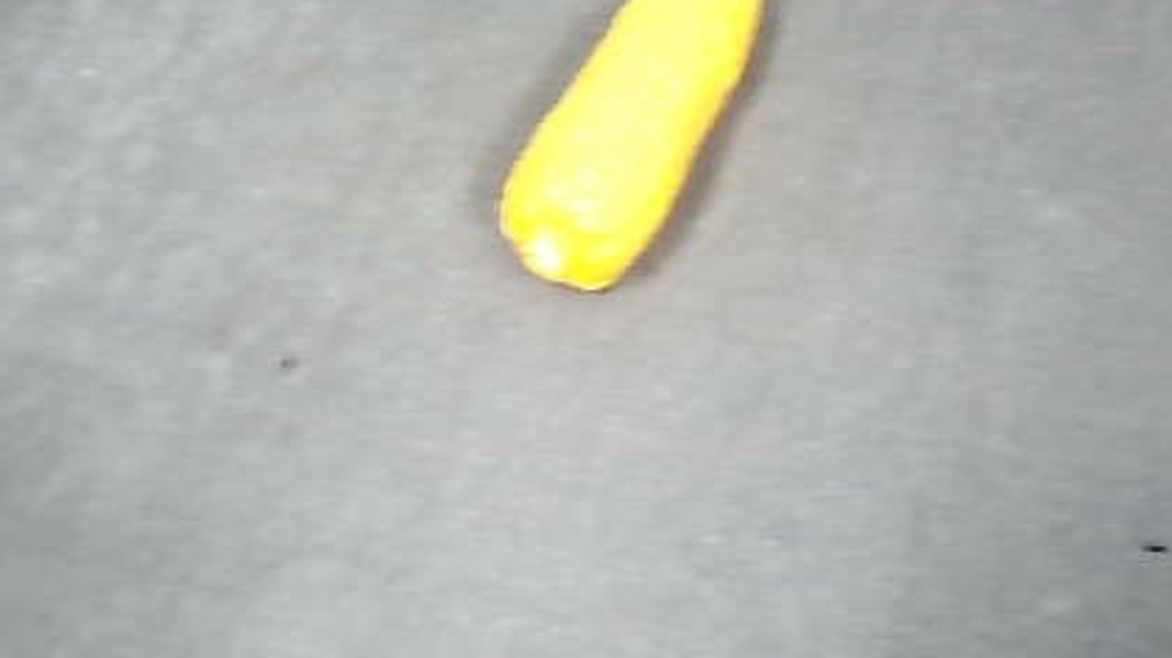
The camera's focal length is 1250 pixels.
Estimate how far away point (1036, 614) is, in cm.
32.2
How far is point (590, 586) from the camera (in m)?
0.340
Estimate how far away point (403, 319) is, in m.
0.385
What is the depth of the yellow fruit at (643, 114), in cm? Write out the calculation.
Physical size ~ 4.1 cm
Edge pixels: (580, 73), (696, 150)
Size in the image = sqrt((696 - 580)**2 + (150 - 73)**2) = 139 px
Distance from the camera = focal length * physical size / size in the image = 1250 * 4.1 / 139 = 36.9 cm
